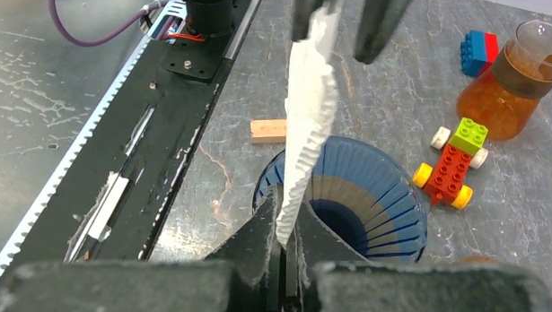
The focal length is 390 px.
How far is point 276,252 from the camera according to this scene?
0.276 feet

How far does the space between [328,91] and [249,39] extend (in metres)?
0.51

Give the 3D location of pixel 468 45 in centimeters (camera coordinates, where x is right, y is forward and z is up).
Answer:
(28.0, 55.1, 16.2)

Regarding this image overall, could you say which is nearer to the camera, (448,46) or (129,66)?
(129,66)

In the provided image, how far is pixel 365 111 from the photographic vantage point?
501 millimetres

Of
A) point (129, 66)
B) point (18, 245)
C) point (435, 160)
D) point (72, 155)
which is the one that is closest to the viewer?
point (18, 245)

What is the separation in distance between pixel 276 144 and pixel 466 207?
23.0 cm

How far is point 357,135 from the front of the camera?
0.48 metres

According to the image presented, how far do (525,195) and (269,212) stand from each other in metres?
0.45

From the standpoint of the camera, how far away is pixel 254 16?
0.59 meters

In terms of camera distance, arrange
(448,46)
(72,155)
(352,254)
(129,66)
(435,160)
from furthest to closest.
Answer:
1. (448,46)
2. (129,66)
3. (435,160)
4. (72,155)
5. (352,254)

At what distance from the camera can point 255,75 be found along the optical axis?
1.708 ft

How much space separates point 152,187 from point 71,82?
0.617ft

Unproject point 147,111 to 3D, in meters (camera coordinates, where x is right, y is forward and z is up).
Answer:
(-0.154, 0.470, 0.054)

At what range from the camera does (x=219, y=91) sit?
507 millimetres

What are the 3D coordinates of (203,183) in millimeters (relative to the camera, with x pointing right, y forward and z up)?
(-80, 432, -30)

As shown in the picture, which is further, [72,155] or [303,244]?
[72,155]

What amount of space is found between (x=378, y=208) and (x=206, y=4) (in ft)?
1.20

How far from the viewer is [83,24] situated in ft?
1.80

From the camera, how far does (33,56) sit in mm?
508

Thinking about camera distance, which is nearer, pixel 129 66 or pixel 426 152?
pixel 426 152

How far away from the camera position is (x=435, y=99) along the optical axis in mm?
521
